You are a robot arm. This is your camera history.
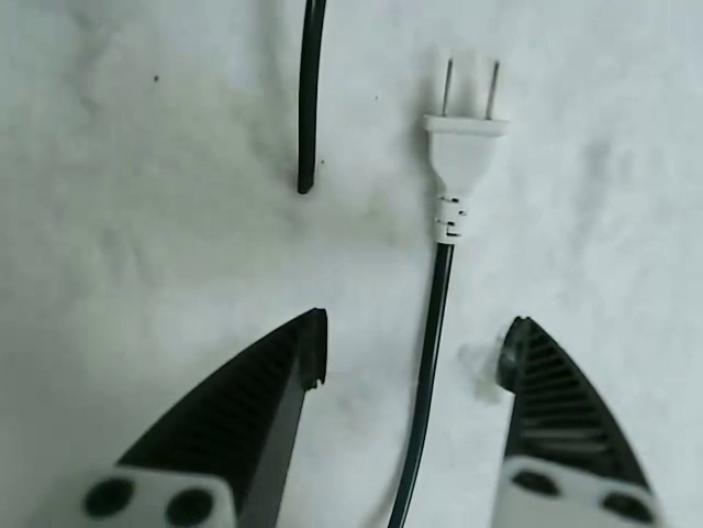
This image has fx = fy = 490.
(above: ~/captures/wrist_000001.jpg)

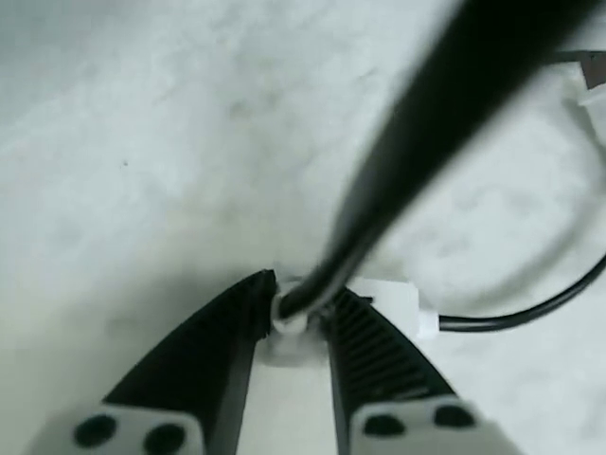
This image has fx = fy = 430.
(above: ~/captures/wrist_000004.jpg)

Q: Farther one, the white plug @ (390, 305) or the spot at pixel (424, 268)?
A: the spot at pixel (424, 268)
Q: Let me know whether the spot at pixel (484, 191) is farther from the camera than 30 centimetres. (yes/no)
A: no
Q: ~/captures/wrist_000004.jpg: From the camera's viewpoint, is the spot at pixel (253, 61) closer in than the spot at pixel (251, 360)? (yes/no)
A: no
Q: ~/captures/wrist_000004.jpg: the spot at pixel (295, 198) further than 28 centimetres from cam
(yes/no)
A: no
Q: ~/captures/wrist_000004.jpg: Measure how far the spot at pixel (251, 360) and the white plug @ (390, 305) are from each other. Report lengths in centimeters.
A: It's about 4.5 centimetres.
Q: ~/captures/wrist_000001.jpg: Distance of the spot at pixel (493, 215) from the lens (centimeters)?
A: Approximately 15.7 centimetres.
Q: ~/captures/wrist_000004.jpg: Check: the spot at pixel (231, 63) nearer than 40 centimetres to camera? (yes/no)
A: yes
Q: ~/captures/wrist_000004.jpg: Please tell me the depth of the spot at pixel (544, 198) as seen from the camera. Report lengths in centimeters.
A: 16.1 centimetres, roughly.
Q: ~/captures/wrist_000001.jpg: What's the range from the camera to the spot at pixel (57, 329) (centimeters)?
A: It's 17.0 centimetres away.
